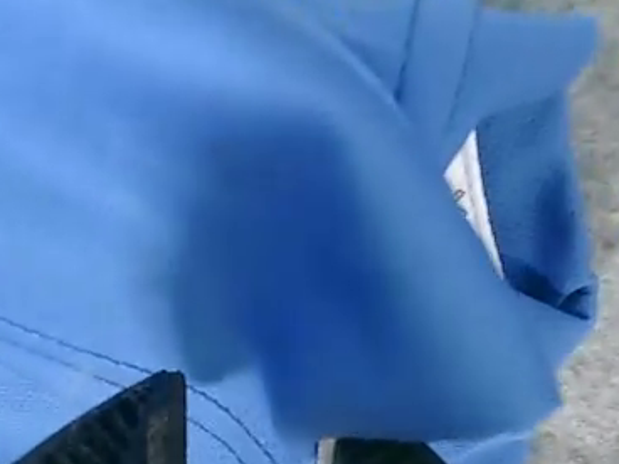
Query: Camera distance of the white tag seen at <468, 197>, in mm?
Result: 133 mm.
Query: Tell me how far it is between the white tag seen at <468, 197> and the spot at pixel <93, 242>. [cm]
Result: 6.8 cm.
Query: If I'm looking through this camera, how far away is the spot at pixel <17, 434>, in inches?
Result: 6.1 in.
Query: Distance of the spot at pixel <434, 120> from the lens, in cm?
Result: 12.6 cm.
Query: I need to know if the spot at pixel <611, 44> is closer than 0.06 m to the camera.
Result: No.
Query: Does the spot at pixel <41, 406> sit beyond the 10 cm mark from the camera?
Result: Yes.
